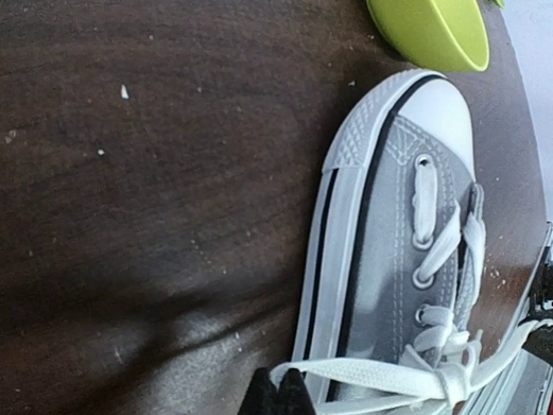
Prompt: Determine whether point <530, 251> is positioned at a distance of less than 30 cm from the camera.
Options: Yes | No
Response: No

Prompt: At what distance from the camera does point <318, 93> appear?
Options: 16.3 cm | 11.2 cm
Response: 16.3 cm

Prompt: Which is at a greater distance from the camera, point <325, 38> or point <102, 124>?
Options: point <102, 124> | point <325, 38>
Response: point <325, 38>

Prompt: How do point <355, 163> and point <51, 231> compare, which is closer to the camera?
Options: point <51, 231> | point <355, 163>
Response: point <51, 231>

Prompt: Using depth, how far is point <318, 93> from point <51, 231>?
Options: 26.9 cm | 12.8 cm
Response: 12.8 cm

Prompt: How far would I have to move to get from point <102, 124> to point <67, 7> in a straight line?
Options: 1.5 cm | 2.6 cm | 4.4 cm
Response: 4.4 cm

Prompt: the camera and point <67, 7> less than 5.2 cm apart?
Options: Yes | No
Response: No

